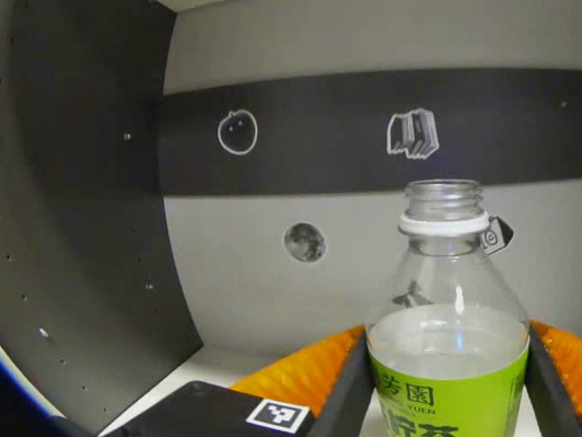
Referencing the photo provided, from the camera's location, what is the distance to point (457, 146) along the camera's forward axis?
0.267 meters

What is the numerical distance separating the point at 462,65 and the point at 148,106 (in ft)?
1.020

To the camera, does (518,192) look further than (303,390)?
Yes

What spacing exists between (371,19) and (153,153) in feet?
0.860

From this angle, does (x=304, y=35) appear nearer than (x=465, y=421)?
No

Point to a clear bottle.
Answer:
(449,354)

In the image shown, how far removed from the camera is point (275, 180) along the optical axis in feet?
1.058

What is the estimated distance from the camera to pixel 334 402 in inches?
4.03

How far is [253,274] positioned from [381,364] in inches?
9.32

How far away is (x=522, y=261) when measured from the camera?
0.269 metres

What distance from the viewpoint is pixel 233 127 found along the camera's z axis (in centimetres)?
32.7

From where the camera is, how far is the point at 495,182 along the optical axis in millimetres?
263

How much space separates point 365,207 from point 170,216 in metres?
0.209

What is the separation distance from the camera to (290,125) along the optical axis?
0.309 metres

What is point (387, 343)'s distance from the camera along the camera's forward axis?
4.79 inches

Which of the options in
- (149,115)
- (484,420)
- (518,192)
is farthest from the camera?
(149,115)

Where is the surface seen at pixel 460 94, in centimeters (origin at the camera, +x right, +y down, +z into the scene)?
(14.1, -12.2, 25.8)

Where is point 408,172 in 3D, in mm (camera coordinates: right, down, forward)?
(100, -44, 285)
